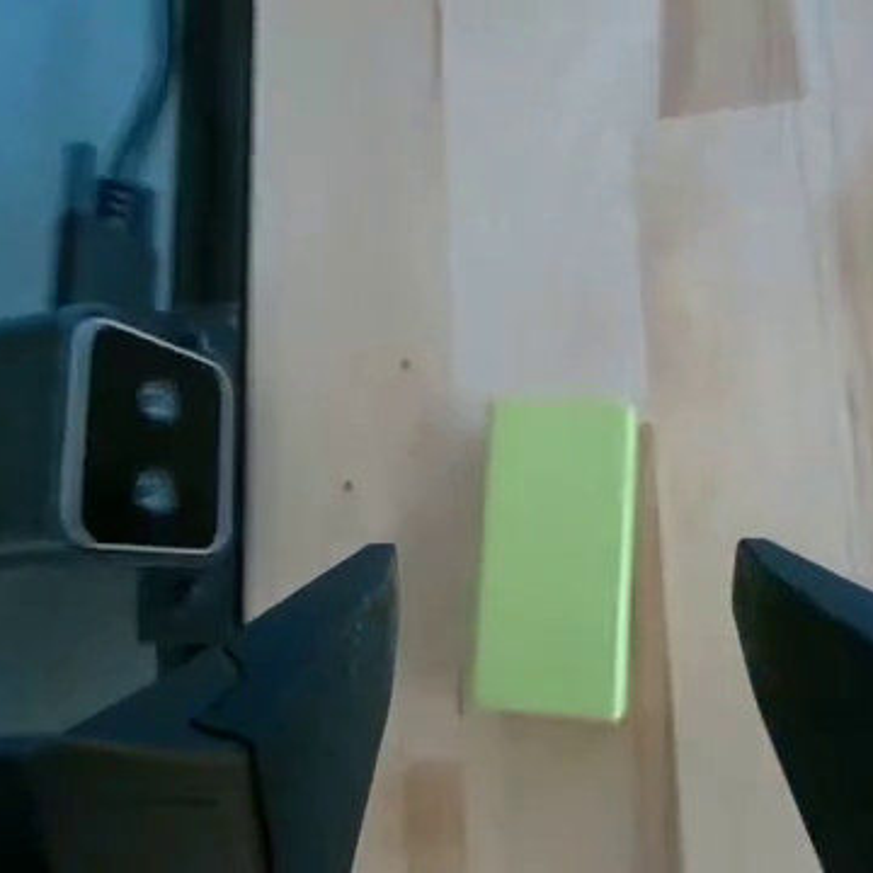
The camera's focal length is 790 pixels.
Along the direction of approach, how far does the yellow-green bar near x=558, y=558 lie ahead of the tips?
To be level with the yellow-green bar near x=558, y=558, the gripper must still advance 3.7 cm.
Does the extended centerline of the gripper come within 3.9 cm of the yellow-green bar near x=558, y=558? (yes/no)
Yes
